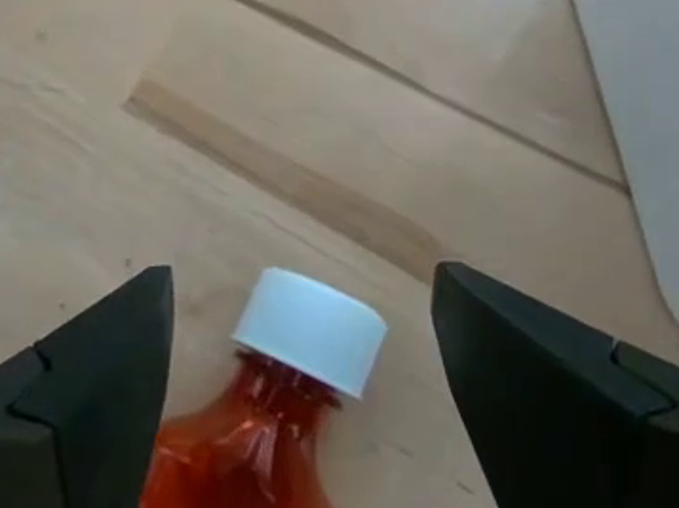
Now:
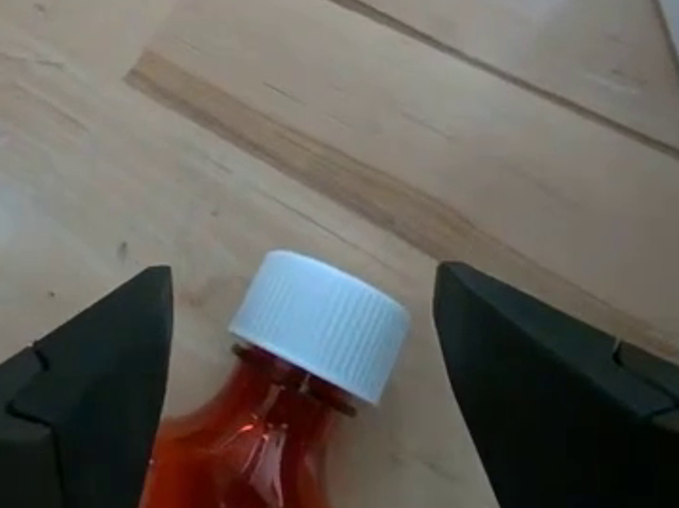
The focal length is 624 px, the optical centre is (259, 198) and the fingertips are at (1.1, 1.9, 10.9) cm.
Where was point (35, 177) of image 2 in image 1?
[40, 196]
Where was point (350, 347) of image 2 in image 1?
[337, 349]
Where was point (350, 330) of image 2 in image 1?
[336, 335]
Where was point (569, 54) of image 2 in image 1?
[517, 92]
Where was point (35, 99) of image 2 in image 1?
[38, 123]
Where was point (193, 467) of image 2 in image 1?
[198, 457]
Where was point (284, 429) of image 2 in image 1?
[280, 421]
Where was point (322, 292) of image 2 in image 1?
[312, 303]
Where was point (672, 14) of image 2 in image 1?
[599, 63]
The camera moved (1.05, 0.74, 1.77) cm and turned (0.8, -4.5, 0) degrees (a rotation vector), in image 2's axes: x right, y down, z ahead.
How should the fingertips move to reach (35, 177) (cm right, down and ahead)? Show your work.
Match in image 1: (40, 196)
Lens distortion: small
Corrected for the turn = (40, 196) rotated by (-0.8, 4.5, 0) degrees = (94, 205)
Parallax in x = 94 - 35 = 59 px
Pixels from centre = 94 - 259 = -165 px
Depth = (focal length · move right - pixels from centre · move ahead) / parallax = (624 · 1.05 - (-165) · 1.77) / 59 = (655.2 - (-292.05)) / 59 = 947.25 / 59 = 16.1 cm
Right of the camera = (x - centre x) · depth / focal length = (35 - 259) · 16.1 / 624 = -5.8 cm
Down from the camera = (y - centre y) · depth / focal length = (177 - 198) · 16.1 / 624 = -0.5 cm
From the fingertips = (right, down, depth) - fingertips = (-5.8, -0.5, 16.1) - (1.1, 1.9, 10.9) = (-6.9, -2.4, 5.2) cm
If I closed now, would that point be between the fingertips? no
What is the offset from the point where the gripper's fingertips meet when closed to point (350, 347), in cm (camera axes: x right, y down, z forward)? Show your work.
Match in image 1: (337, 349)
Lens distortion: small
Corrected for the turn = (337, 349) rotated by (-0.8, 4.5, 0) degrees = (388, 360)
Parallax in x = 388 - 350 = 38 px
Pixels from centre = 388 - 259 = 129 px
Depth = (focal length · move right - pixels from centre · move ahead) / parallax = (624 · 1.05 - 129 · 1.77) / 38 = (655.2 - 228.33) / 38 = 426.87 / 38 = 11.2 cm
Right of the camera = (x - centre x) · depth / focal length = (350 - 259) · 11.2 / 624 = 1.6 cm
Down from the camera = (y - centre y) · depth / focal length = (347 - 198) · 11.2 / 624 = 2.7 cm
From the fingertips = (right, down, depth) - fingertips = (1.6, 2.7, 11.2) - (1.1, 1.9, 10.9) = (0.5, 0.8, 0.3) cm
If I closed now, would that point be between the fingertips? yes
